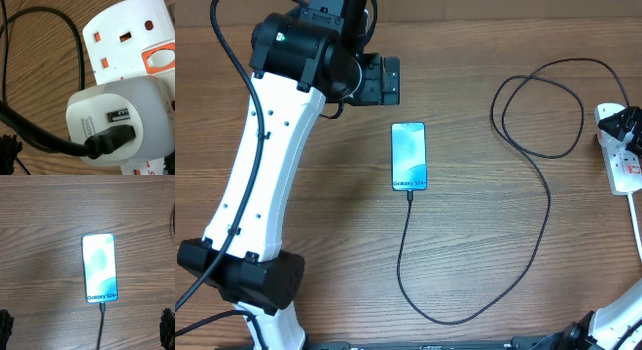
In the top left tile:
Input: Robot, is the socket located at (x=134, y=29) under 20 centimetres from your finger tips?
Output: Yes.
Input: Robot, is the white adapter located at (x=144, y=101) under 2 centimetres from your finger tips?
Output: No.
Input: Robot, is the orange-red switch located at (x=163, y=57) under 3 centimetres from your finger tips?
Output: No.
